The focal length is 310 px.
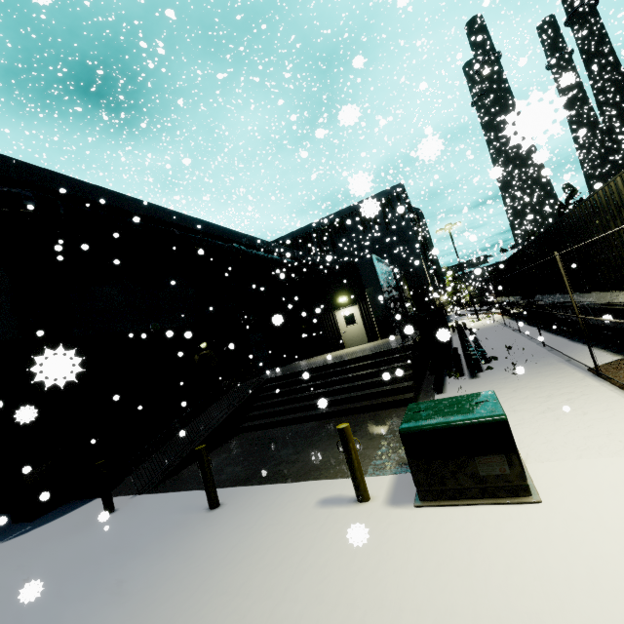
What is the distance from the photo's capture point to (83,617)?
395cm

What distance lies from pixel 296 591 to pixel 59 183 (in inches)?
539

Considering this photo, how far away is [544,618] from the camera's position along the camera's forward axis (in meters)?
2.44

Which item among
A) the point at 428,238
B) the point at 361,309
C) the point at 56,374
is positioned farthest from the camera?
the point at 428,238

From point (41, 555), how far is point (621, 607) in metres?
8.81

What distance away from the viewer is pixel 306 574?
359cm

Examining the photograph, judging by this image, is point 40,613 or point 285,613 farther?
point 40,613

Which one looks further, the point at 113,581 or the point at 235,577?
the point at 113,581

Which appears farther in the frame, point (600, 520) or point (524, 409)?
point (524, 409)

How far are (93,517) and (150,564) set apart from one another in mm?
3851

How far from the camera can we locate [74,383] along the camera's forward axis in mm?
10445

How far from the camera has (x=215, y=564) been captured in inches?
168

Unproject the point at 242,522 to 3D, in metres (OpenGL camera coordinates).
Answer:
(-1.16, -3.48, -5.17)

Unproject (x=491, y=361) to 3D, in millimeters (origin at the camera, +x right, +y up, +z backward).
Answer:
(7004, -1917, -12148)

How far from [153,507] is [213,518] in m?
2.22

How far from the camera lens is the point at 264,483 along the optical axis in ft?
21.7

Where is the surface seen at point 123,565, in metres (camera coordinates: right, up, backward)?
(-2.94, -3.96, -4.86)

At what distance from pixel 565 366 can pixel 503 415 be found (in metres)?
7.19

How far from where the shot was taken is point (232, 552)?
441 centimetres

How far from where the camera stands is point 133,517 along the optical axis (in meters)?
6.64

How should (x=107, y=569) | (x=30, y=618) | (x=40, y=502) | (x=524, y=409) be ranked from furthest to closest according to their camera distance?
1. (x=40, y=502)
2. (x=524, y=409)
3. (x=107, y=569)
4. (x=30, y=618)

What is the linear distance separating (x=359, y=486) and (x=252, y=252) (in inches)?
673

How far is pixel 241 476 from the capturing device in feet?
24.2
